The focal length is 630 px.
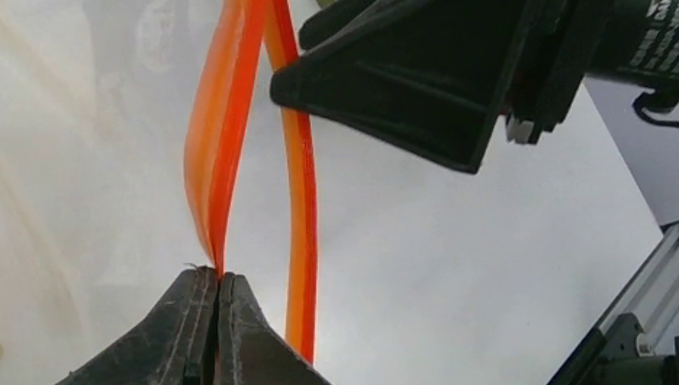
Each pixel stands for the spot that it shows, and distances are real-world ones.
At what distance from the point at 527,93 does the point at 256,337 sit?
162 mm

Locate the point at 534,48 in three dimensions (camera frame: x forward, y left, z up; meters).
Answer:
(0.222, -0.063, 0.047)

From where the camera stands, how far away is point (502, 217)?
0.605 m

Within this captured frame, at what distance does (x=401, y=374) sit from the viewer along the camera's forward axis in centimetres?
46.6

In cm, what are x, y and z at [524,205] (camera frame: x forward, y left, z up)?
(63.4, -17.2, -1.3)

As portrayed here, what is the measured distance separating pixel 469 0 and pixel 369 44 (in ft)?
0.116

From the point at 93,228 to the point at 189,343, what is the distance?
271mm

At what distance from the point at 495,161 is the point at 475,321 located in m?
0.165

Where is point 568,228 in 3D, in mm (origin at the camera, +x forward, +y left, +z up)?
(673, -225, -37)

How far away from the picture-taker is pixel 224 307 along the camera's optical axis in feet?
0.386

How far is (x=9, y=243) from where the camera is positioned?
1.020 feet

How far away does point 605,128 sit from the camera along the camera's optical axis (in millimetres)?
793

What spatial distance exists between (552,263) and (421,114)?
1.474 feet

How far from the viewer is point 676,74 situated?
0.226 m

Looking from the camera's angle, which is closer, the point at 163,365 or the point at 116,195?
the point at 163,365

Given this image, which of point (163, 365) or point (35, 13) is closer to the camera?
point (163, 365)

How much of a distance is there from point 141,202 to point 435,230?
0.264 meters

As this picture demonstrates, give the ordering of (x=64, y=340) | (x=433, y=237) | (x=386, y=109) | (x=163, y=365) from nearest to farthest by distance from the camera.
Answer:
(x=163, y=365)
(x=386, y=109)
(x=64, y=340)
(x=433, y=237)

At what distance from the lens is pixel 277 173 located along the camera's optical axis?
17.54 inches

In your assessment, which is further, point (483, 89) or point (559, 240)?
point (559, 240)

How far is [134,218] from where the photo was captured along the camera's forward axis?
1.170 ft

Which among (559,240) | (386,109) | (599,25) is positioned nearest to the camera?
(599,25)

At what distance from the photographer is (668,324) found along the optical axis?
741 millimetres
